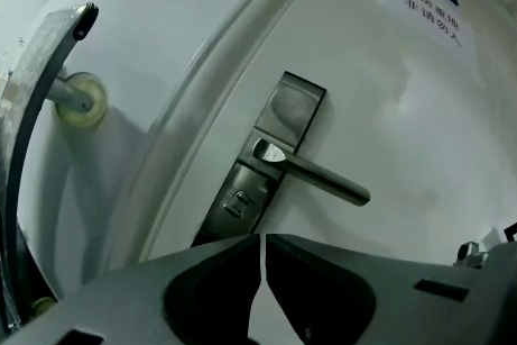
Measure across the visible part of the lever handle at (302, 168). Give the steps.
True span ≈ 13.1 cm
Opposite edges: (253, 145), (368, 200)
Apparent span = sqrt((368 - 253)^2 + (200 - 145)^2) = 127 px
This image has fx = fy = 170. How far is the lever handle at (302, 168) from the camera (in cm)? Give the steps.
Depth = focal length * true span / apparent span = 170 * 13.1 / 127 = 17.5 cm
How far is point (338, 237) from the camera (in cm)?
20.9
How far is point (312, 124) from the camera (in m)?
0.23
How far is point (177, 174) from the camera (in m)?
0.25
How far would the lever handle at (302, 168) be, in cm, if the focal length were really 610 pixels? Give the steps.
Depth = focal length * true span / apparent span = 610 * 13.1 / 127 = 62.9 cm
